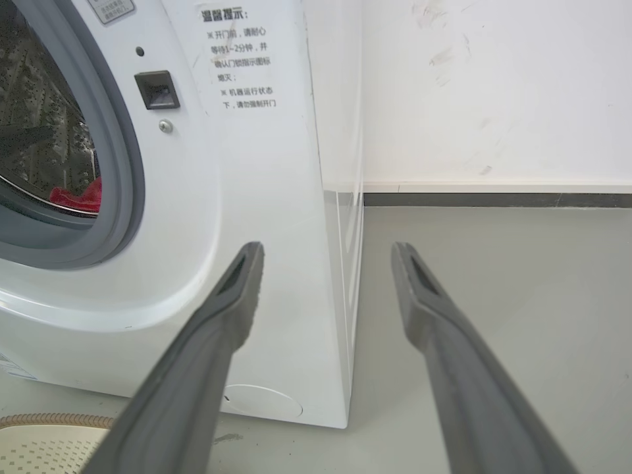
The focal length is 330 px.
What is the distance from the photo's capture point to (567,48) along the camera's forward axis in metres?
0.599

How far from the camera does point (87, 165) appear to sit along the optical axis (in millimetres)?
592

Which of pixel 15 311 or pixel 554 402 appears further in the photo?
pixel 554 402

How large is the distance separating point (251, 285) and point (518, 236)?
0.826 m

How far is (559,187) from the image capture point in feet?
2.530

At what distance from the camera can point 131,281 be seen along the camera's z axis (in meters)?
0.338

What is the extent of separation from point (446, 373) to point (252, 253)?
0.063 meters

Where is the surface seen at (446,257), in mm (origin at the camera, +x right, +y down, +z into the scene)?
(297, 47, 729)

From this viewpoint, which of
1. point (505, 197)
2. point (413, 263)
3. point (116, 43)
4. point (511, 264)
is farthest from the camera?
point (505, 197)

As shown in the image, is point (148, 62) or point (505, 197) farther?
point (505, 197)

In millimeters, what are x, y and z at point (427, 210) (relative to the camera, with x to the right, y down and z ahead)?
(300, -71, 866)

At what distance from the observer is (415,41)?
645 millimetres

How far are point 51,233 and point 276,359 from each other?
0.962 ft

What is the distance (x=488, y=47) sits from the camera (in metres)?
0.625

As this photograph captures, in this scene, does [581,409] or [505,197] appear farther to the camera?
[505,197]

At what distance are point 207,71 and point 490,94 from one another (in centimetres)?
70.8

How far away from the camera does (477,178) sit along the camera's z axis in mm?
806

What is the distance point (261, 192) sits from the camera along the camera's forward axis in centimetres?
21.2

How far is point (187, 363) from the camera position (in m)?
0.068

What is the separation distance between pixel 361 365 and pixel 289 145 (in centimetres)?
46.8

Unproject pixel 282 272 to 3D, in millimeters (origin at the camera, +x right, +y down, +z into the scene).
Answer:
(-27, 29, 260)

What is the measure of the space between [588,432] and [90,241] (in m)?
0.669

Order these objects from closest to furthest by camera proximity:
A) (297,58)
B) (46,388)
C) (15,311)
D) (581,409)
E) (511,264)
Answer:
(297,58), (15,311), (581,409), (46,388), (511,264)
